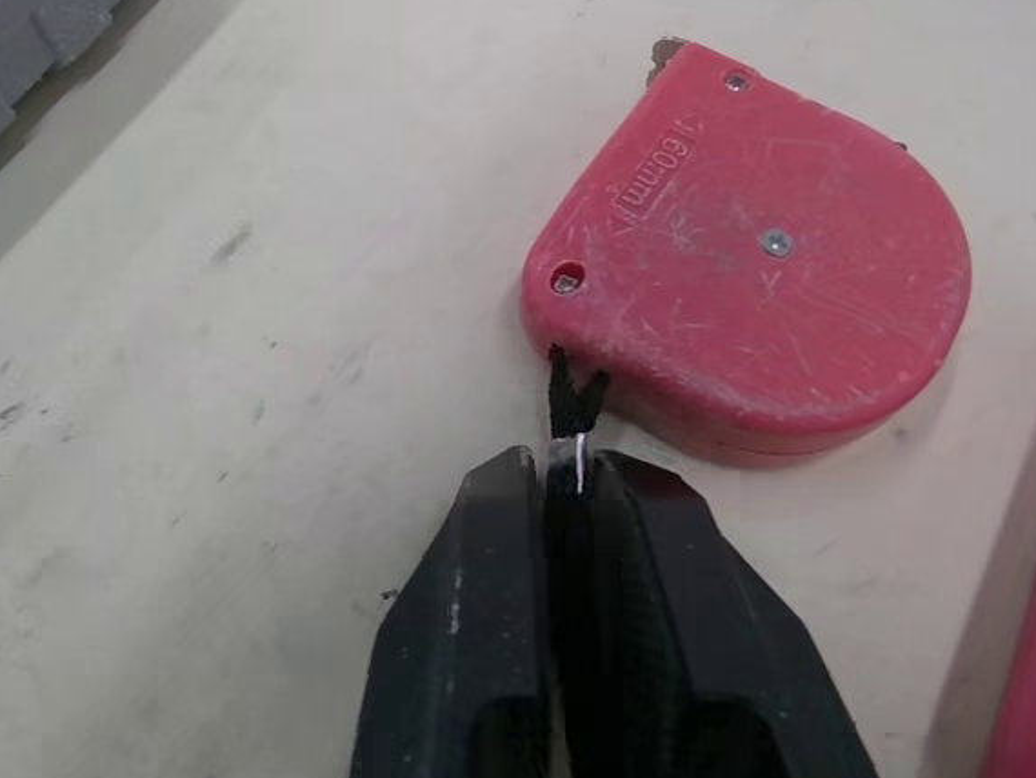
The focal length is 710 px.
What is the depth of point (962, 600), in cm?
9.4
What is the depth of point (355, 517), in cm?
9.9
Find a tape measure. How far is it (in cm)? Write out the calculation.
Location: (762, 324)
Edge pixels: (586, 169), (928, 382)
Apparent span = √((928 - 586)² + (382 - 169)²) = 403 px
Real span ≈ 5.5 cm
Distance from the camera = focal length × real span / apparent span = 710 × 5.5 / 403 = 9.7 cm
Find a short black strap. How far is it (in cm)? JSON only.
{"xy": [571, 400], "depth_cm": 9.9}
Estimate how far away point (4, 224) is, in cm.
11.5
